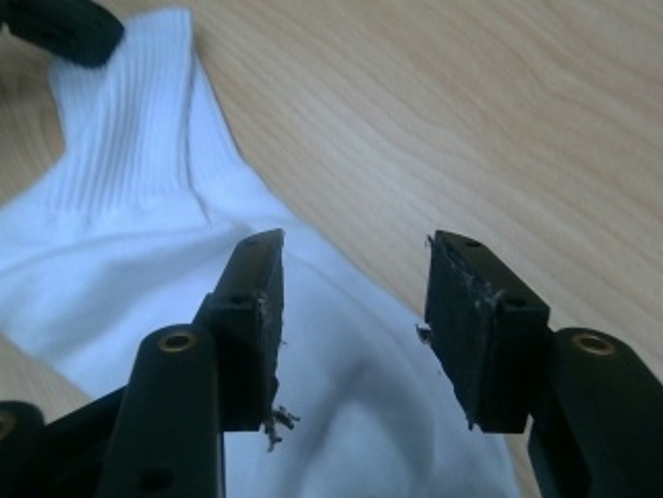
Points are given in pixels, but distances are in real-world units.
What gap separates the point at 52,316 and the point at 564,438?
152 mm

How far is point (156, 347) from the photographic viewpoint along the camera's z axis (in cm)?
6.7

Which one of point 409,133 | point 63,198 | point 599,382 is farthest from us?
point 409,133

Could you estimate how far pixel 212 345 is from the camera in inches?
2.67

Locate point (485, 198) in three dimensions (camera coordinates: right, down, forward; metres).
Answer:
(0.062, -0.020, 0.183)

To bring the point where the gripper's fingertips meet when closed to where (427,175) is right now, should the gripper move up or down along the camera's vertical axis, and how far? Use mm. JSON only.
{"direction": "up", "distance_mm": 37}

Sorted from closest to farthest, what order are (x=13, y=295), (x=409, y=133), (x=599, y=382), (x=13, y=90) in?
(x=599, y=382), (x=13, y=295), (x=409, y=133), (x=13, y=90)

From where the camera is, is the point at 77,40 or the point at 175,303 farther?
the point at 77,40

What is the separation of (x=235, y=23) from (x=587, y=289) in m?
0.203

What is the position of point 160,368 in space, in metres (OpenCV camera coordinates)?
(-0.024, 0.017, 0.062)

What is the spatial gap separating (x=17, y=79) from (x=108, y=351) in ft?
0.529

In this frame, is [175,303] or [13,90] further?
[13,90]

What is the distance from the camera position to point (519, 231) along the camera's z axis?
17.7 cm

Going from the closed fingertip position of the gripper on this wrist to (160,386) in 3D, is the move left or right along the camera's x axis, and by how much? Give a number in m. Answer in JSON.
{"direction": "left", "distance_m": 0.027}

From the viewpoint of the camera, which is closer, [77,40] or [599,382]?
[599,382]

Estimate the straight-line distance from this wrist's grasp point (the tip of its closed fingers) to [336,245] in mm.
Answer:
65

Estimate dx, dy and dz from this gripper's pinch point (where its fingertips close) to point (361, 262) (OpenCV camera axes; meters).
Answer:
(0.007, -0.001, 0.061)

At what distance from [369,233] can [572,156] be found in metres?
0.091

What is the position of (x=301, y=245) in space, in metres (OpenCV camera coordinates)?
(-0.012, -0.001, 0.173)

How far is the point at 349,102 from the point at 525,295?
0.153 metres

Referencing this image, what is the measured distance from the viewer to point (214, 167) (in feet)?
0.623

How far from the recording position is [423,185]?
186 millimetres

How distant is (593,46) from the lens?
0.211 m

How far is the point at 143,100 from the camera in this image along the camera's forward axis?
7.96 inches

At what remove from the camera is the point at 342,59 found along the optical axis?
21.6 cm

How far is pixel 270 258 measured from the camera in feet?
0.293

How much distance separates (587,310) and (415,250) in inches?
2.50
